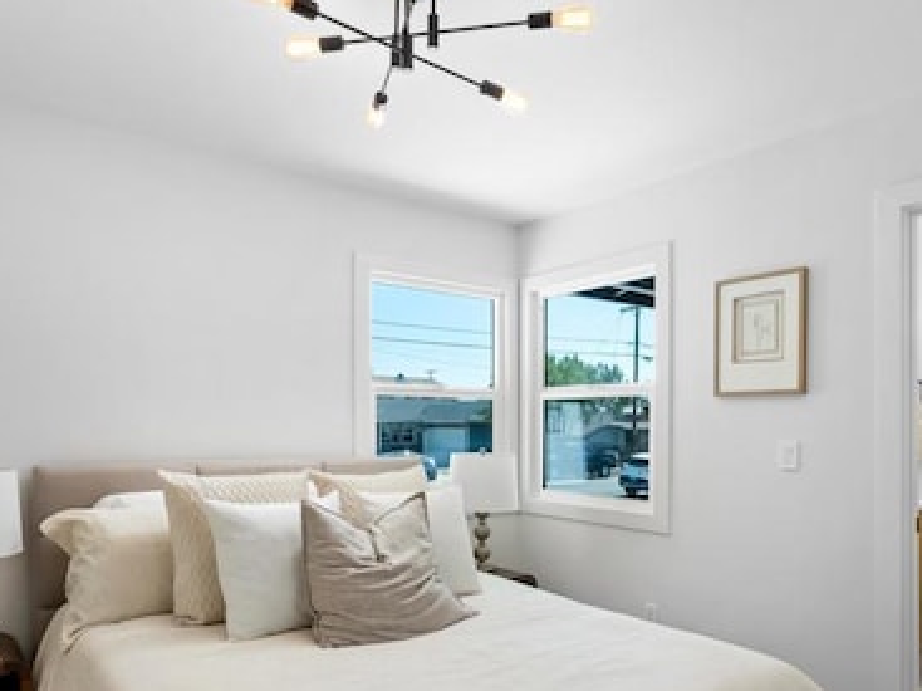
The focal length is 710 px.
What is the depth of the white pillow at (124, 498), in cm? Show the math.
Edge pixels: (96, 502), (164, 499)
Real size ≈ 24.6 cm
Size in the image = √((164 − 96)² + (502 − 499)²) = 68 px
Distance from the camera = focal length × real size ÷ size in the image = 710 × 24.6 ÷ 68 = 256.9 cm
